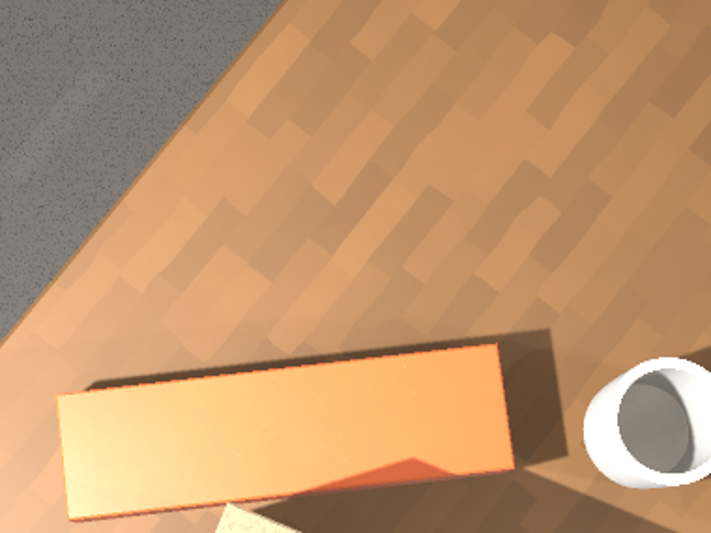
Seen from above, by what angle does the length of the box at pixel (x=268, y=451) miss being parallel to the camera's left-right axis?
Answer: 7 degrees
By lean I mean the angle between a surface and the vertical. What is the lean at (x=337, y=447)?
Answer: 90 degrees
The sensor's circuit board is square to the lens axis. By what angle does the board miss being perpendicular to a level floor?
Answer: 79 degrees
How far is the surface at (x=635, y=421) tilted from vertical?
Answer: 90 degrees
